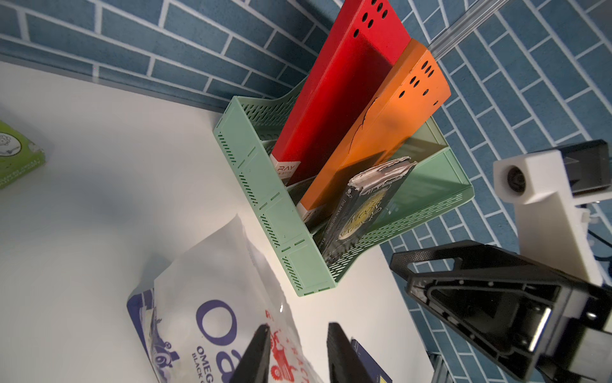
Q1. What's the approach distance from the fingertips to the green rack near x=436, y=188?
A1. 33.4 cm

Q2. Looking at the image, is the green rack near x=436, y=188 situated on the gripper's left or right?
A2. Right

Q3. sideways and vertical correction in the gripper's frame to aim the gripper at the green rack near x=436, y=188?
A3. 27.6 cm right / 7.7 cm down

